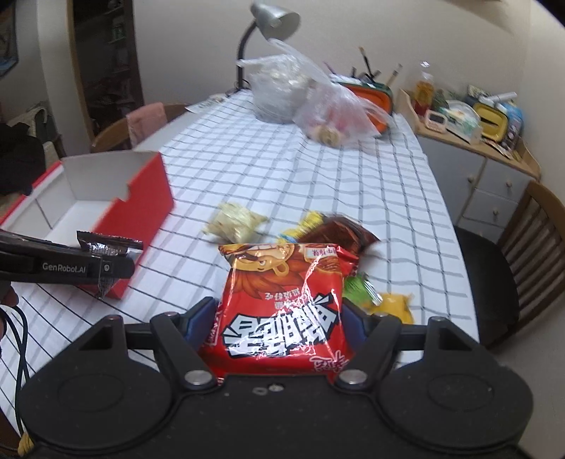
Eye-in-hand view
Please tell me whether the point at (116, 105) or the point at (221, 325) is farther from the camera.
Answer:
the point at (116, 105)
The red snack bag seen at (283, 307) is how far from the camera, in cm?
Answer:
roughly 12.9 cm
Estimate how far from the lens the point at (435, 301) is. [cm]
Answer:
roughly 30.1 cm
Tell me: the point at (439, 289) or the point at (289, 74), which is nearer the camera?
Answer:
the point at (439, 289)
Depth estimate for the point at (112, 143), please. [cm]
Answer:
roughly 74.2 cm
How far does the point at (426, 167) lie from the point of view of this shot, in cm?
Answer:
roughly 56.0 cm
